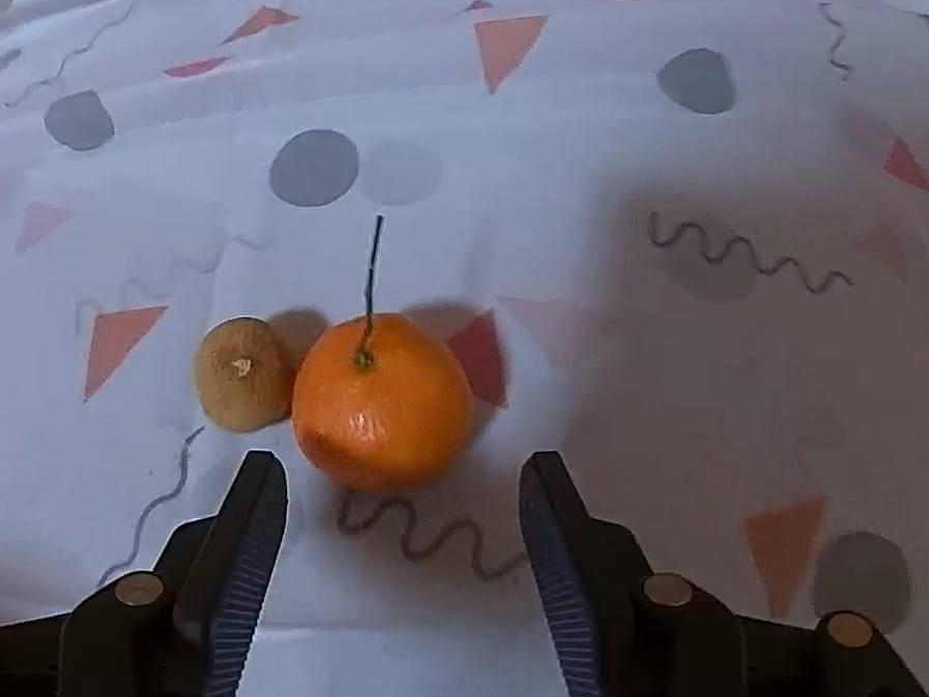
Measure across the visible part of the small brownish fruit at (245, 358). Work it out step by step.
Physical span ≈ 2.9 cm
Edges: (237, 433), (250, 317)
Span in the image = √((250 - 237)² + (433 - 317)²) = 117 px
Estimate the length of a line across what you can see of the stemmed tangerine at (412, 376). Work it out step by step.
Physical span ≈ 3.6 cm
Edges: (325, 331), (472, 408)
Span in the image = √((472 - 325)² + (408 - 331)²) = 166 px
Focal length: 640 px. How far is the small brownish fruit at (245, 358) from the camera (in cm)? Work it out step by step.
Distance = focal length × physical span / span in the image = 640 × 2.9 / 117 = 15.9 cm
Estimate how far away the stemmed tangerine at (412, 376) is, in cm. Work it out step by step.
Distance = focal length × physical span / span in the image = 640 × 3.6 / 166 = 13.9 cm
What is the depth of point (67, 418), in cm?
16.6
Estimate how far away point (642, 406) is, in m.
0.153
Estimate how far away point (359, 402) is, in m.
0.131
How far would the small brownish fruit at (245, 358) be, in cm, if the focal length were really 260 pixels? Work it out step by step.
Distance = focal length × physical span / span in the image = 260 × 2.9 / 117 = 6.4 cm
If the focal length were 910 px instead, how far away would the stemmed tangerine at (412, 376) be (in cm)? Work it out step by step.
Distance = focal length × physical span / span in the image = 910 × 3.6 / 166 = 19.7 cm
